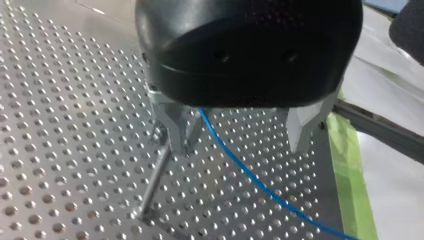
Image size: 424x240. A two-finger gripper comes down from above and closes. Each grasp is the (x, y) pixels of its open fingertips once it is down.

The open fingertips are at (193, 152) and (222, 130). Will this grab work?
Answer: No

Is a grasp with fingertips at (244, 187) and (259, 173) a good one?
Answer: Yes

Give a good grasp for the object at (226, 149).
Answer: [[243, 182], [253, 171]]

